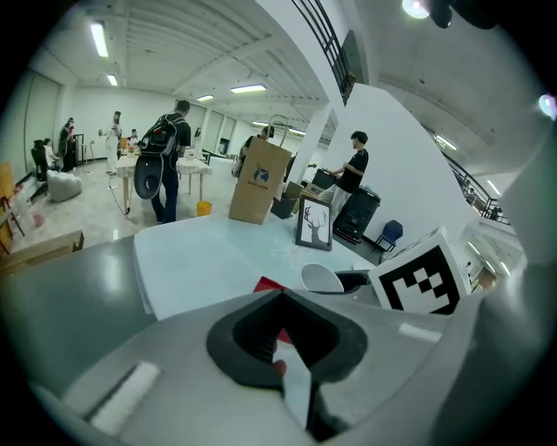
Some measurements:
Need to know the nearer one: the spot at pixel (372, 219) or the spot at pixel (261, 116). the spot at pixel (372, 219)
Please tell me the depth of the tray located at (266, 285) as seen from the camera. about 26 centimetres
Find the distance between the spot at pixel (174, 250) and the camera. about 24 centimetres
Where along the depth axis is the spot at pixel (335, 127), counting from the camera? about 289 centimetres
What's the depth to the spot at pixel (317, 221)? about 49 centimetres
